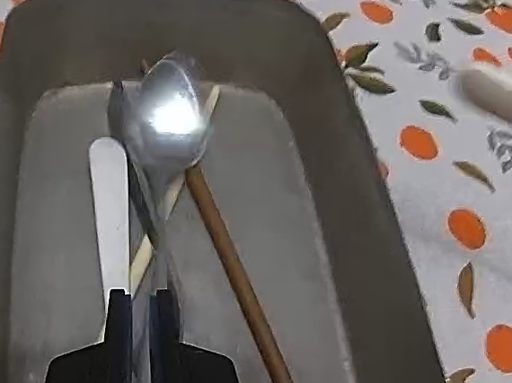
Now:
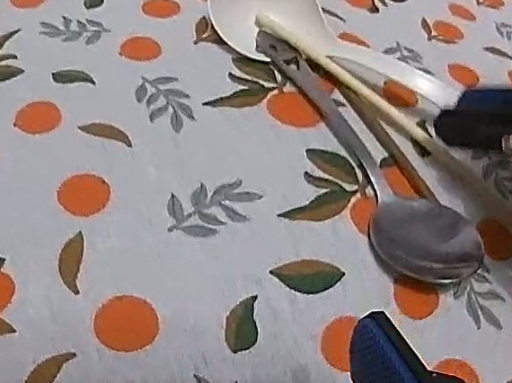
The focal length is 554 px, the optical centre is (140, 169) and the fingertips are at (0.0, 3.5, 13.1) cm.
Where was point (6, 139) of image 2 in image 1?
[396, 157]
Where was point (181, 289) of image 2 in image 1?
out of view
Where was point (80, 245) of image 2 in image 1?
[471, 274]
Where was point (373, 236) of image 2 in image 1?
out of view
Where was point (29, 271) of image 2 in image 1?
[437, 289]
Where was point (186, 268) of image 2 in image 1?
out of view
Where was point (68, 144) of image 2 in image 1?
[447, 177]
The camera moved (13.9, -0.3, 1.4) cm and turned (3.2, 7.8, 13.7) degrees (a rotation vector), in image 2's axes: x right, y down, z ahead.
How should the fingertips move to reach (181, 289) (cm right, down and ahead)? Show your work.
Same point in image 1: out of view, so can't triangulate
Depth ≈ 18.7 cm
Right of the camera = (x - centre x) · depth / focal length = (181 - 140) · 18.7 / 554 = 1.4 cm
Down from the camera = (y - centre y) · depth / focal length = (289 - 169) · 18.7 / 554 = 4.1 cm
Offset = (right, down, depth) - fingertips = (1.4, 4.1, 18.7) - (0.0, 3.5, 13.1) = (1.4, 0.6, 5.6) cm
Between the fingers? no
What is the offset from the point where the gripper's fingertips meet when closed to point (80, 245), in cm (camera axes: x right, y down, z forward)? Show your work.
Same point in image 1: (471, 274)
Lens distortion: too large to triangulate
Depth ≈ 19.9 cm
Right of the camera = (x - centre x) · depth / focal length = (80 - 140) · 19.9 / 554 = -2.2 cm
Down from the camera = (y - centre y) · depth / focal length = (245 - 169) · 19.9 / 554 = 2.7 cm
Offset = (right, down, depth) - fingertips = (-2.2, 2.7, 19.9) - (0.0, 3.5, 13.1) = (-2.2, -0.8, 6.8) cm
Between the fingers? no
